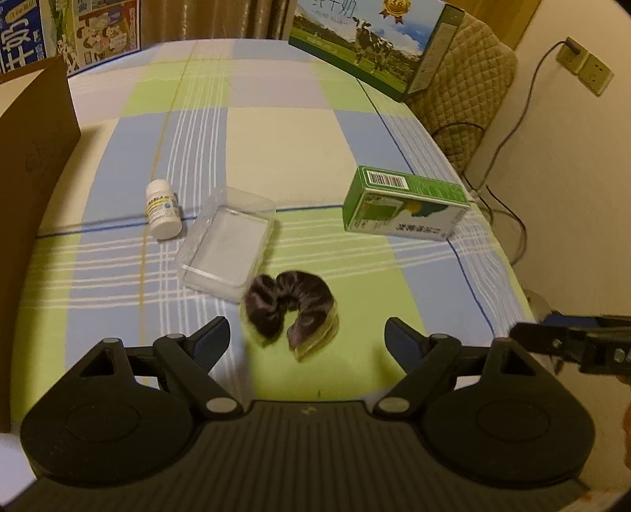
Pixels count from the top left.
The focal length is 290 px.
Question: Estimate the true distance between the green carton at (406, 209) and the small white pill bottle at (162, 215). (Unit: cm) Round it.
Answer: about 21 centimetres

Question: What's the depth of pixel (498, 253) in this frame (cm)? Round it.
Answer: about 30 centimetres

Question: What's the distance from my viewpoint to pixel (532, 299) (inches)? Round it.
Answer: about 19 inches

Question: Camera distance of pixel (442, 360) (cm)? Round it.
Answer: about 8 centimetres

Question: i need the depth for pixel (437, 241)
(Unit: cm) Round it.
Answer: about 29 centimetres

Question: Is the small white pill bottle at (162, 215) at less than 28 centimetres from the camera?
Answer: yep

